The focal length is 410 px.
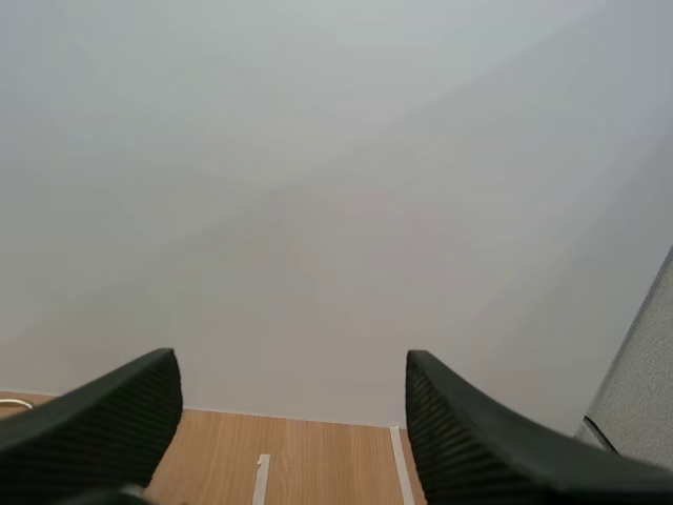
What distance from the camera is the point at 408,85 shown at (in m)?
0.37

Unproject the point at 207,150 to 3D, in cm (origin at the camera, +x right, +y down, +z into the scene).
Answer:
(-12.5, -10.1, 38.7)

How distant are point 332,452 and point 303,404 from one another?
69 mm

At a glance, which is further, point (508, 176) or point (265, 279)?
point (265, 279)

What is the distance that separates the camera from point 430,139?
1.279ft

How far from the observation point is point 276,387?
1.676 feet

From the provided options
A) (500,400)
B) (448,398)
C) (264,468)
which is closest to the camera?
(448,398)

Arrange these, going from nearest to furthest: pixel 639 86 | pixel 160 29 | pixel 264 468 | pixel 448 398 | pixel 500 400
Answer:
pixel 448 398
pixel 160 29
pixel 639 86
pixel 264 468
pixel 500 400

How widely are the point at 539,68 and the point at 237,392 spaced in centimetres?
48.5

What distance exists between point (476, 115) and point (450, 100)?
0.03m

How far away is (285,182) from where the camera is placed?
402 millimetres

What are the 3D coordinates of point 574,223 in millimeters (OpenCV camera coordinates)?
(252, -36, 433)

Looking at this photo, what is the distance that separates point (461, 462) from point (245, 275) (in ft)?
1.28

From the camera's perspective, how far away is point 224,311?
0.46 metres

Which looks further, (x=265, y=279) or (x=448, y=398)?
(x=265, y=279)

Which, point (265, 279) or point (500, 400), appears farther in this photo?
point (500, 400)

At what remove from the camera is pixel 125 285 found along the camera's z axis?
445 millimetres

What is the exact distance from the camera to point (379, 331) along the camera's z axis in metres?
0.48

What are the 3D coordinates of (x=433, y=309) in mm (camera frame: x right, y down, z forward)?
(109, 61, 471)

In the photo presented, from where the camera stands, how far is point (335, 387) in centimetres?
51.4

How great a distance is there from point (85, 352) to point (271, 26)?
41.8 cm

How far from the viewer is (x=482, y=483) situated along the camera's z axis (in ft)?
0.22

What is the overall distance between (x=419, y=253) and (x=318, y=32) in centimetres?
23.4
